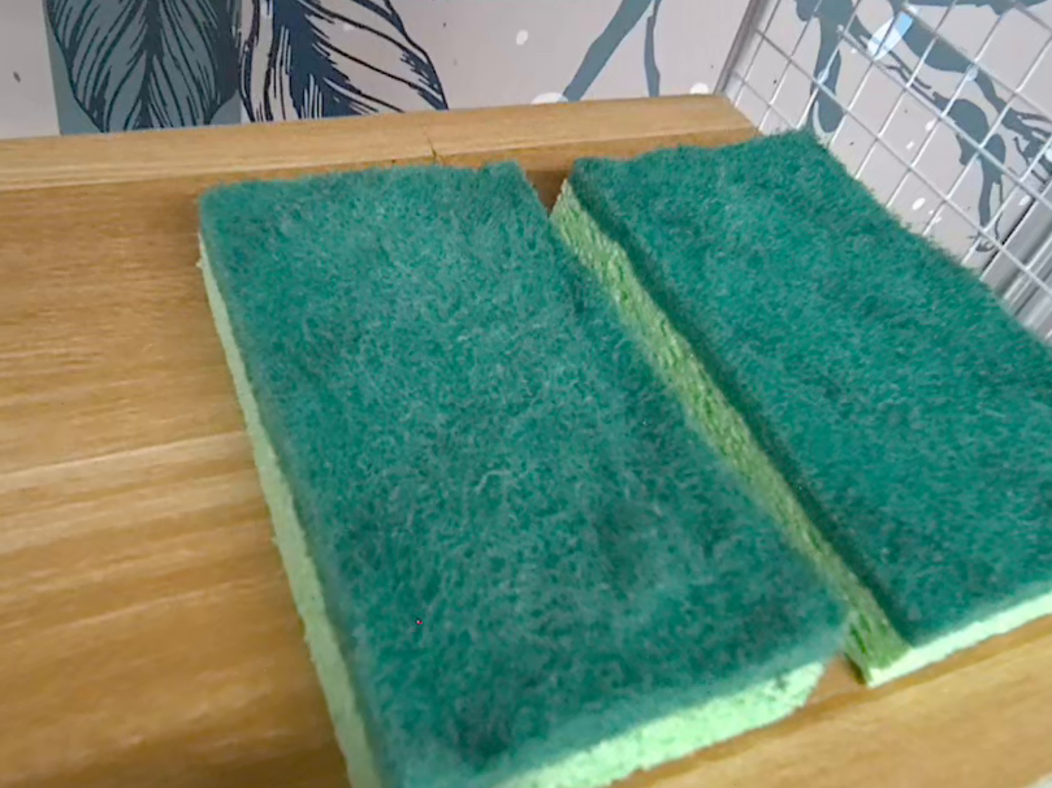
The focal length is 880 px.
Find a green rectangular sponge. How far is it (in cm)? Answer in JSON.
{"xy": [558, 605], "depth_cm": 11.8}
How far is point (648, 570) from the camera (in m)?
0.124
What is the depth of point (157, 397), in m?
0.161
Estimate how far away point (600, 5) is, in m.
0.446
